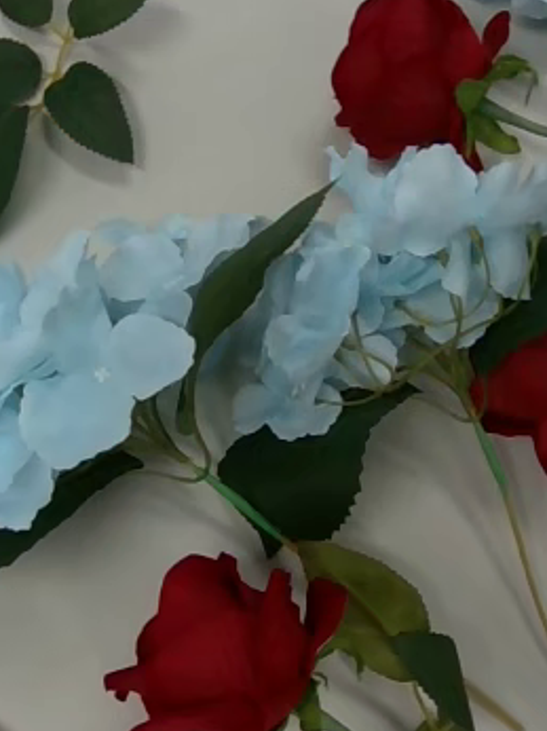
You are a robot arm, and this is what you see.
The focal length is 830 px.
> Which is the more distant of the spot at pixel (319, 235) and the spot at pixel (364, 102)?
the spot at pixel (364, 102)
> Which has the larger distance to the camera, the velvety red rose near (220, 668) or the spot at pixel (155, 484)?
the spot at pixel (155, 484)
> Which has more distance from the camera: the spot at pixel (146, 658) or the spot at pixel (11, 110)?
the spot at pixel (11, 110)
> What's the z-distance of the spot at pixel (155, 620) from the camera?
about 288 millimetres
> what is distance of the spot at pixel (290, 645) to the camera
about 291 millimetres
> How far would I have to move to get from the velvety red rose near (220, 668) to the spot at pixel (319, 235) in a straight line?
about 160 millimetres
